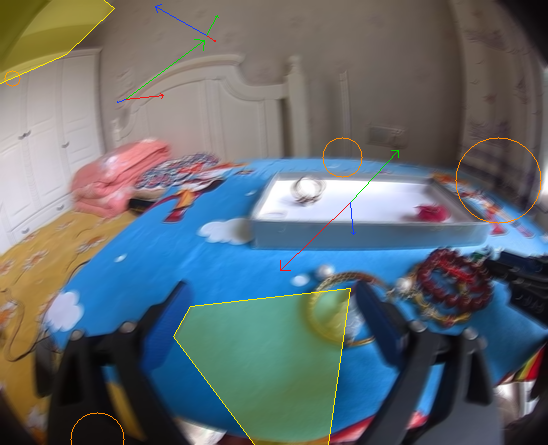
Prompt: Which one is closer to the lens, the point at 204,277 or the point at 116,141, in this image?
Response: the point at 204,277

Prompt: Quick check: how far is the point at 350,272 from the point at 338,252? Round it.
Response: 4 centimeters

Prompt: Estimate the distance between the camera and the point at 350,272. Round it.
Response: 16 centimeters

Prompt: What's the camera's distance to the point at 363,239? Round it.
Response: 19 centimeters

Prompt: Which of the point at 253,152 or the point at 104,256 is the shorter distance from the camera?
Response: the point at 104,256

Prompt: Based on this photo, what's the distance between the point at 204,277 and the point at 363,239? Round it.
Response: 15 centimeters

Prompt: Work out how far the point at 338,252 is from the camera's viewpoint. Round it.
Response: 19 centimeters

